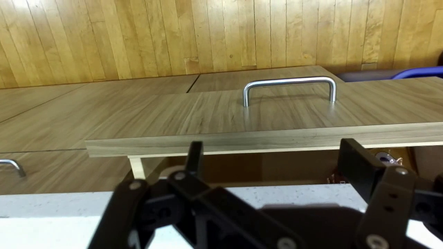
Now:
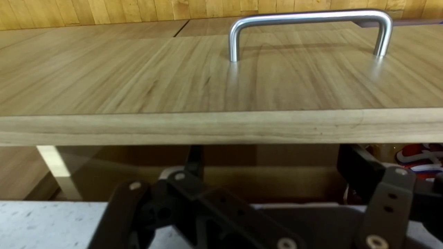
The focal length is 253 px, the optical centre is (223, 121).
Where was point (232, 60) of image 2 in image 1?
[245, 105]
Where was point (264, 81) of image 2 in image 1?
[265, 116]
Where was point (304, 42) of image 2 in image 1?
[288, 94]
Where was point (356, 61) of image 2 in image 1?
[318, 104]
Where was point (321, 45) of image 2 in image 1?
[298, 96]
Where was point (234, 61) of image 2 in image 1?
[246, 106]
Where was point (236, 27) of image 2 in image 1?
[247, 87]
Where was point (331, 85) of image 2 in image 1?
[301, 118]
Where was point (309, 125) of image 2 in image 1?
[289, 137]
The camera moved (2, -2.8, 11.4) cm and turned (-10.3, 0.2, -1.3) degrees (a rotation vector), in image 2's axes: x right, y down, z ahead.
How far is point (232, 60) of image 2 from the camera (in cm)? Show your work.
In image 1: (245, 105)
Lens distortion: small
Without the rotation = (245, 105) rotated by (10.3, -0.2, 1.3) degrees = (246, 59)
Disparity in x = 246 - 232 = 14 px
Pixels from centre = 246 - 223 = 23 px
Depth = (focal length × move right - pixels from centre × move ahead) / disparity = (253 × 2 - 23 × 11.4) / 14 = (506 - 262.2) / 14 = 243.8 / 14 = 17.4 cm
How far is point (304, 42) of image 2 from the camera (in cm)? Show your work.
In image 1: (288, 94)
Lens distortion: small
Without the rotation = (288, 94) rotated by (10.3, -0.2, 1.3) degrees = (291, 48)
Disparity in x = 291 - 304 = -13 px
Pixels from centre = 291 - 223 = 68 px
Depth = (focal length × move right - pixels from centre × move ahead) / disparity = (253 × 2 - 68 × 11.4) / (-13) = (506 - 775.2) / (-13) = -269.2 / (-13) = 20.7 cm
